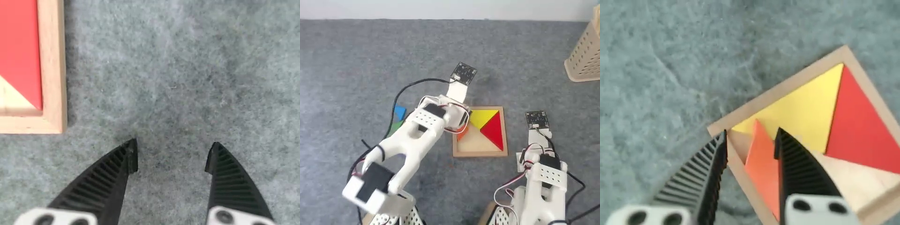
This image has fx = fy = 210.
the surface at (696, 62) depth (cm): 15
depth reading for the yellow triangle located at (801, 113) (cm): 15
the orange triangle located at (761, 164) depth value (cm): 15
the yellow triangle located at (801, 113)–the orange triangle located at (761, 164) distance (cm): 5
the surface at (672, 36) depth (from camera) (cm): 15
real distance the surface at (794, 112) to the surface at (857, 185) (cm): 7
